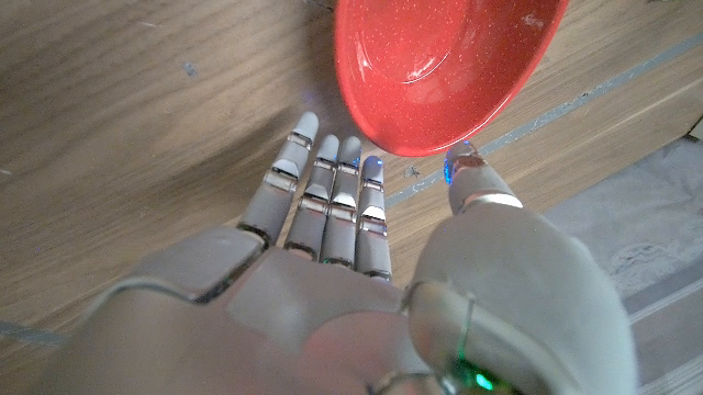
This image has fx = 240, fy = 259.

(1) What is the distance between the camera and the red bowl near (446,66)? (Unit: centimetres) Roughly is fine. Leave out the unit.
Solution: 21
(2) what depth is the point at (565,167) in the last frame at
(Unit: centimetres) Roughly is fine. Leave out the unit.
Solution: 43
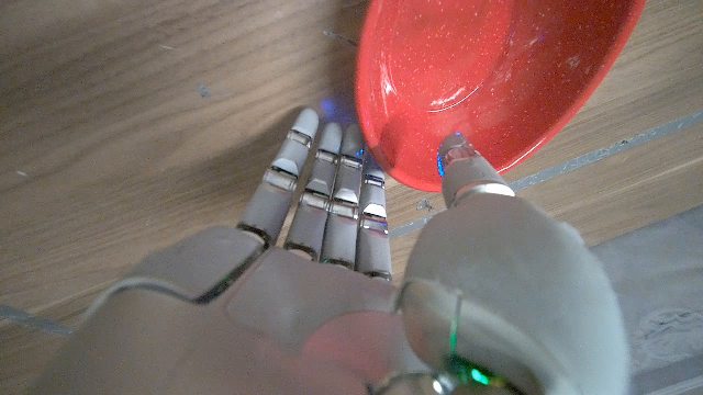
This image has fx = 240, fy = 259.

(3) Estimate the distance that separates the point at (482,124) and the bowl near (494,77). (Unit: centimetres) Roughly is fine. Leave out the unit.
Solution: 3
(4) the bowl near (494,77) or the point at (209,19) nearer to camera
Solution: point at (209,19)
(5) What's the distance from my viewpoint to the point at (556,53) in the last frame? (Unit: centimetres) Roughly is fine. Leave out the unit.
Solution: 16
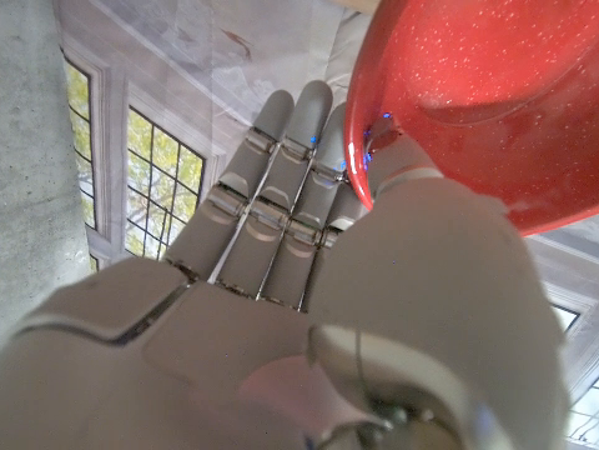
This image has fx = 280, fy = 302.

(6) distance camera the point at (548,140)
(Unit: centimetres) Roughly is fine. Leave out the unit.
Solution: 15
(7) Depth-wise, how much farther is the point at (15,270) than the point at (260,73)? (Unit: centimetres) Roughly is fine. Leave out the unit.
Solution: 19
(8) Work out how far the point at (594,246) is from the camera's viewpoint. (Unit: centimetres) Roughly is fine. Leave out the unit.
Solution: 48
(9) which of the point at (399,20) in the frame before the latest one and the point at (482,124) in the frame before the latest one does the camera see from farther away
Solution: point at (482,124) in the frame before the latest one
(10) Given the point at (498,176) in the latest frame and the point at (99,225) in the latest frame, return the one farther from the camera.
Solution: point at (99,225) in the latest frame
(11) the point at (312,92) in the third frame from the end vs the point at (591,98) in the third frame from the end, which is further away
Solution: point at (591,98) in the third frame from the end
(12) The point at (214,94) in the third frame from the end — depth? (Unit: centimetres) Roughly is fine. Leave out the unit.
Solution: 17
